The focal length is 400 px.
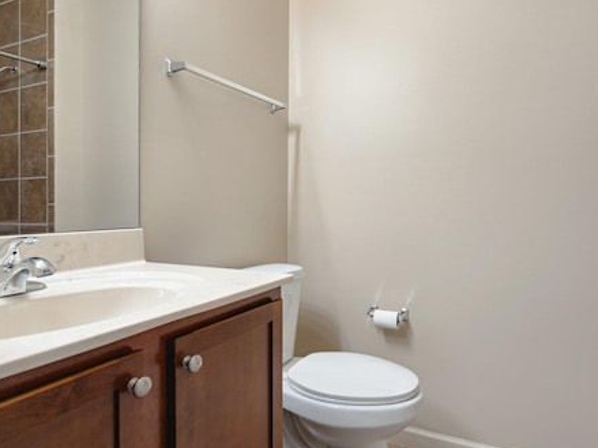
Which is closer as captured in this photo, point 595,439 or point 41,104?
point 41,104

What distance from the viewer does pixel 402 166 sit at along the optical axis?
5.41 feet

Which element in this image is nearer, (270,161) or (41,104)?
(41,104)

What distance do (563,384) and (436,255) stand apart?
64cm

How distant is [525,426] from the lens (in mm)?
1431

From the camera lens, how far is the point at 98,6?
118 centimetres

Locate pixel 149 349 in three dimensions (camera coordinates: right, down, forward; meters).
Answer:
(-0.23, 0.20, 0.68)

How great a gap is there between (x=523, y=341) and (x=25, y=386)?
1.49 m

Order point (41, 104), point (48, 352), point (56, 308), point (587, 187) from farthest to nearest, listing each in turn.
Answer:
point (587, 187) → point (41, 104) → point (56, 308) → point (48, 352)

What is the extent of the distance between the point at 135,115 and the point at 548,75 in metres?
1.41

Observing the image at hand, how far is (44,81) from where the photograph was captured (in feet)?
3.54

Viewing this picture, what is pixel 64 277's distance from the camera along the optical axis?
3.37ft

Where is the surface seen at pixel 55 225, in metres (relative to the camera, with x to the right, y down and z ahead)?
(-0.61, 0.00, 1.11)

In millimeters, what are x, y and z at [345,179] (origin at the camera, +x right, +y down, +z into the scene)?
(218, -205, 1800)

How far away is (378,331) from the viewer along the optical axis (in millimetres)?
1743

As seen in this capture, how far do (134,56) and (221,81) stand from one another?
0.97ft

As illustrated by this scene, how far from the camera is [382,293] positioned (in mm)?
1725

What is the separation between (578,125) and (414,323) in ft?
3.23

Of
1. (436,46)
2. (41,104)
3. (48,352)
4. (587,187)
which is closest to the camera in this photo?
(48,352)

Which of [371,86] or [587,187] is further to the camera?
[371,86]

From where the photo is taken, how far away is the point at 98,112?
3.92 ft

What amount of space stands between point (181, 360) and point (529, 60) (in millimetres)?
1492

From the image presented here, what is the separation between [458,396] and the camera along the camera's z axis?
156 centimetres
